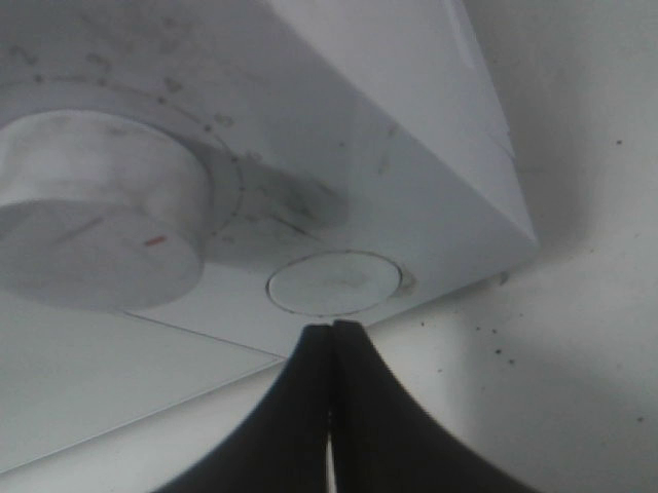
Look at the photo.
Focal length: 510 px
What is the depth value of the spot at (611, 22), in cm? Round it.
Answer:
about 16cm
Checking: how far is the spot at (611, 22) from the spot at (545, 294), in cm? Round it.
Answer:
about 9cm
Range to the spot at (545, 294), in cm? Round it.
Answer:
about 14cm
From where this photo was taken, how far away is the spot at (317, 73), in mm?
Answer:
about 76mm
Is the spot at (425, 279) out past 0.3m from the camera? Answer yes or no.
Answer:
no
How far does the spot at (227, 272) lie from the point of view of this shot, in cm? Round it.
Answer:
about 12cm
